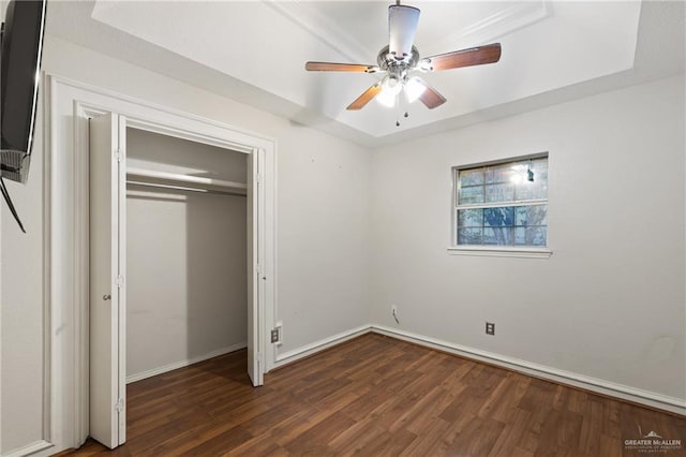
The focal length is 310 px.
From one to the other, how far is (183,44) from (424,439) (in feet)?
9.71

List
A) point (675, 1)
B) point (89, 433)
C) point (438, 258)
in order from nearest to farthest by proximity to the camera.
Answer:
point (675, 1) < point (89, 433) < point (438, 258)

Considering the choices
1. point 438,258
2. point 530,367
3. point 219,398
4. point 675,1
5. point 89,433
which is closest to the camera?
point 675,1

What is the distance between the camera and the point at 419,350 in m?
3.42

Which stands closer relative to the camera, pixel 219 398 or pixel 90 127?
pixel 90 127

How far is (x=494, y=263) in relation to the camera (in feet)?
10.0

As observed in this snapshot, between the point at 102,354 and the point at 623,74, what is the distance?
13.0 feet

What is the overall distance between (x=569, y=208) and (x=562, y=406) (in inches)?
61.5

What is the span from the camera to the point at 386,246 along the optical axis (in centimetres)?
394

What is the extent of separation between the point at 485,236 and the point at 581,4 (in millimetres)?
1992

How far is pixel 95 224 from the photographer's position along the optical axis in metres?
1.91

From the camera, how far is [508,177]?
10.2 ft

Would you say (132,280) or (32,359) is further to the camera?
(132,280)

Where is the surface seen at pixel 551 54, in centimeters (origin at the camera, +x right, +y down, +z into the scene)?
(160, -133, 237)

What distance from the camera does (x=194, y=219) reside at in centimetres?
305

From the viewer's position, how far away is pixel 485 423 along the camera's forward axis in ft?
6.89

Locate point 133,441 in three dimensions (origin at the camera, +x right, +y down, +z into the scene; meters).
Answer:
(-1.28, 1.30, 1.89)

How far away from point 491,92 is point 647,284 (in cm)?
194

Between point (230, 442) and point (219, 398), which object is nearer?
point (230, 442)

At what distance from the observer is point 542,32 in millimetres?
2301

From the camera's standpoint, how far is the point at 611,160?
247cm

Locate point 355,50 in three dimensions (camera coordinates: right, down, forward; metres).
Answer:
(0.11, -1.54, 2.68)

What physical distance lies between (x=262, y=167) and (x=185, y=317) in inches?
63.8
